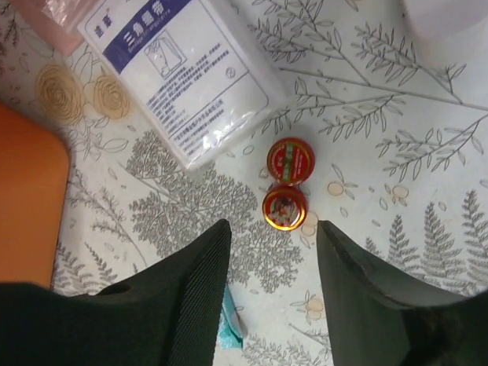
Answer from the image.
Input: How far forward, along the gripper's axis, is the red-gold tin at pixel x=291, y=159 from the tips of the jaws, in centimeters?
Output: 4.5 centimeters.
